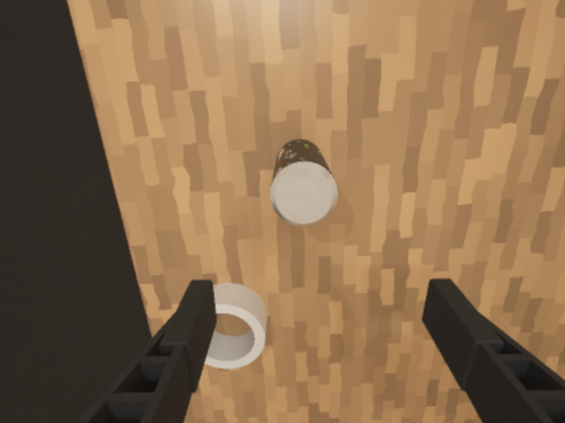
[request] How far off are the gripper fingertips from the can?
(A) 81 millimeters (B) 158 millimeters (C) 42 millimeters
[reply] B
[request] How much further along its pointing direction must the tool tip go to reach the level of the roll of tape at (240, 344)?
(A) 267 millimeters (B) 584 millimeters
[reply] A
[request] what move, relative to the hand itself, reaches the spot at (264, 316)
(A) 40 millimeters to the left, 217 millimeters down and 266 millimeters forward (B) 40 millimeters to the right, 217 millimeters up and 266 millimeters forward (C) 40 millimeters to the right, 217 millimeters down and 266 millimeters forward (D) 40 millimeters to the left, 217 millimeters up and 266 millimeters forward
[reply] A
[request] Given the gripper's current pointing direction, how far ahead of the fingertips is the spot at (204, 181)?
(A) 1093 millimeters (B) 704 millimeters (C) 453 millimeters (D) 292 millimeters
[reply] D
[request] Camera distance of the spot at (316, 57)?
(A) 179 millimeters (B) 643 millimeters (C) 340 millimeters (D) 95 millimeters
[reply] C
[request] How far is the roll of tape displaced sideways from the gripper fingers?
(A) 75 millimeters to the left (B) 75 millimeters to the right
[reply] A
